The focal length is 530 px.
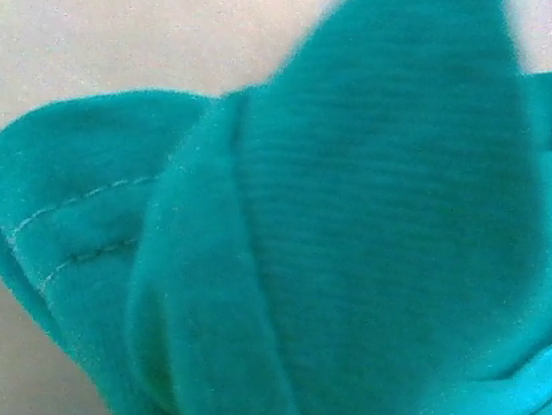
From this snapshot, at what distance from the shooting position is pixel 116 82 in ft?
0.40

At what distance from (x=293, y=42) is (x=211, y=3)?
0.086 ft

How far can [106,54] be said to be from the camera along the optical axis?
0.12 meters

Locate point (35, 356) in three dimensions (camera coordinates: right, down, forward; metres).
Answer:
(-0.054, 0.034, 0.112)

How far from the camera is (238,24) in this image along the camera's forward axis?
0.462ft

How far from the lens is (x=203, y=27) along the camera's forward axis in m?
0.14

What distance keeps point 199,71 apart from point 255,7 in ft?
0.08

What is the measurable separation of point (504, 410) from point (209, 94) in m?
0.11

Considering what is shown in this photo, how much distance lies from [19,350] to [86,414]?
0.02 meters

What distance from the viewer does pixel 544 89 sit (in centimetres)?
18.1

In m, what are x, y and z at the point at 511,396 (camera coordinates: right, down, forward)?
(0.058, 0.047, 0.135)

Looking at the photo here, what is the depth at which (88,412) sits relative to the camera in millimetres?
118

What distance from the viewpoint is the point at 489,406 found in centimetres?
13.2

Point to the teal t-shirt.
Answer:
(358, 237)

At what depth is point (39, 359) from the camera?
11.2cm
